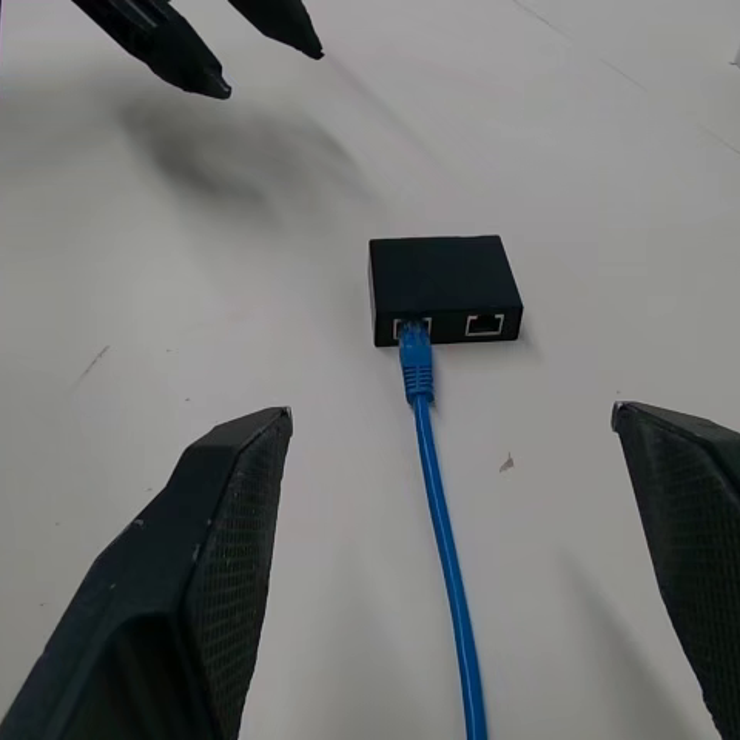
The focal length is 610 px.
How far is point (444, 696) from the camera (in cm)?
15.5
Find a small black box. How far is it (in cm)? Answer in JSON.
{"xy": [447, 281], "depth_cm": 23.4}
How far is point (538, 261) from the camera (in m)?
0.278
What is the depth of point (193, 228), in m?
0.286
